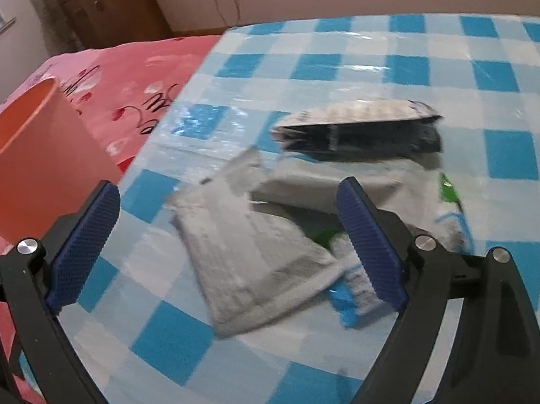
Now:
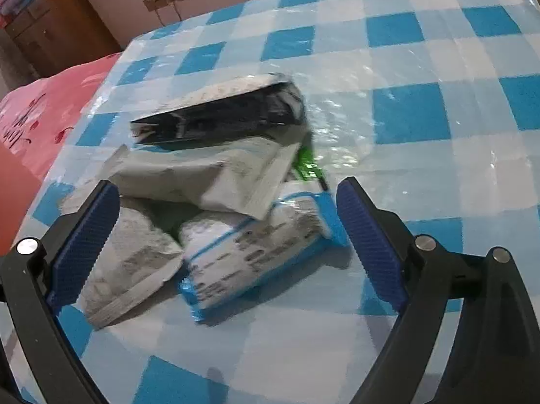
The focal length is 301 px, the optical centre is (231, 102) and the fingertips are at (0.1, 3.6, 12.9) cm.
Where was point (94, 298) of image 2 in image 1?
[231, 307]
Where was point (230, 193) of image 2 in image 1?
[406, 210]
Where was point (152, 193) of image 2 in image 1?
[312, 203]
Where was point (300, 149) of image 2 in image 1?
[441, 174]
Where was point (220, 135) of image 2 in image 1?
[375, 153]
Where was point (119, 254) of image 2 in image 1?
[268, 263]
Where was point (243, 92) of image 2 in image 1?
[405, 118]
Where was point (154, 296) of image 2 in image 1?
[303, 304]
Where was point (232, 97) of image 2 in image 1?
[393, 121]
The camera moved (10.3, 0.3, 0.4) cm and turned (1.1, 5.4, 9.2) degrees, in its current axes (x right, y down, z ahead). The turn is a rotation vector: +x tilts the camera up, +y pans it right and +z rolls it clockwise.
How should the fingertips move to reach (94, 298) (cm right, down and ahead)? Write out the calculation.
Same point in image 1: (231, 307)
Lens distortion: too large to triangulate
Depth ≈ 16.2 cm
Right of the camera ≈ -9.6 cm
Down from the camera ≈ 13.8 cm
From the fingertips = (right, down, depth) - fingertips = (-9.6, 13.8, 16.2) - (0.1, 3.6, 12.9) = (-9.7, 10.2, 3.3) cm
Between the fingers? no
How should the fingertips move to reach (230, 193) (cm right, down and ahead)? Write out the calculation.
Same point in image 1: (406, 210)
Lens distortion: too large to triangulate
Depth ≈ 15.8 cm
Right of the camera ≈ 0.0 cm
Down from the camera ≈ 5.0 cm
From the fingertips = (right, down, depth) - fingertips = (0.0, 5.0, 15.8) - (0.1, 3.6, 12.9) = (-0.1, 1.4, 2.9) cm
Between the fingers? no
